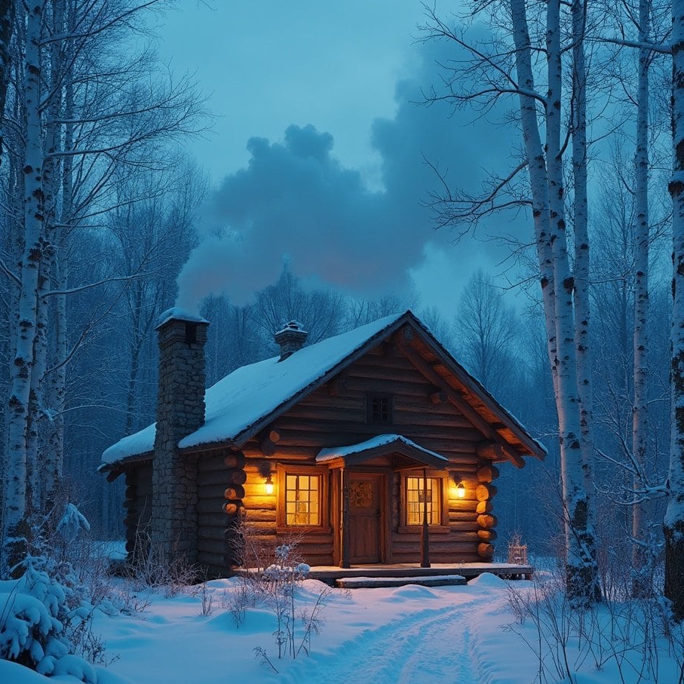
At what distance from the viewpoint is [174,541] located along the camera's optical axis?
16108 millimetres

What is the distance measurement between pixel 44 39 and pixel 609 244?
77.7 ft

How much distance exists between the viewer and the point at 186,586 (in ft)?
42.7

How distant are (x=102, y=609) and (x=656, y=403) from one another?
96.9 feet

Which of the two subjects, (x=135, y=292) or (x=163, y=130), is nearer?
(x=163, y=130)

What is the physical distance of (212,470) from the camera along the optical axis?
52.5 ft

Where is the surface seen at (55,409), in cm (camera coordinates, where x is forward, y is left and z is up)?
(1690, 651, -153)

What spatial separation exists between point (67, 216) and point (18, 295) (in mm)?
2511

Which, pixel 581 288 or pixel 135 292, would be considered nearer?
pixel 581 288

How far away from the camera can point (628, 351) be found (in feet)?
89.6

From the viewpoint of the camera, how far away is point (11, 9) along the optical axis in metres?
5.73

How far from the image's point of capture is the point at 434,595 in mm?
13478

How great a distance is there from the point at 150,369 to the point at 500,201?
27664 millimetres

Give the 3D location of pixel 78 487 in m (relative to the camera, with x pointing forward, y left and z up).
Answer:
(19.89, 7.04, -3.90)

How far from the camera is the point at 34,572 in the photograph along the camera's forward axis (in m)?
6.07

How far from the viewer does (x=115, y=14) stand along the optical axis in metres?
13.2

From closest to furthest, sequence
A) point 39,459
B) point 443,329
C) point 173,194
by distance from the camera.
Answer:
1. point 39,459
2. point 173,194
3. point 443,329

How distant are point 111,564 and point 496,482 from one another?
28397 millimetres

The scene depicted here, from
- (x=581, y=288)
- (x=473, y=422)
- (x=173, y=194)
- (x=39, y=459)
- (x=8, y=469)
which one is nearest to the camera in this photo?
(x=8, y=469)

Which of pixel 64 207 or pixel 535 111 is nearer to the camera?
pixel 535 111

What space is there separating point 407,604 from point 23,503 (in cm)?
624

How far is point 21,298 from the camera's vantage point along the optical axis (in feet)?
33.6

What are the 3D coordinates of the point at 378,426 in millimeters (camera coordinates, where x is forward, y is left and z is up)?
(16975, -845, -1932)
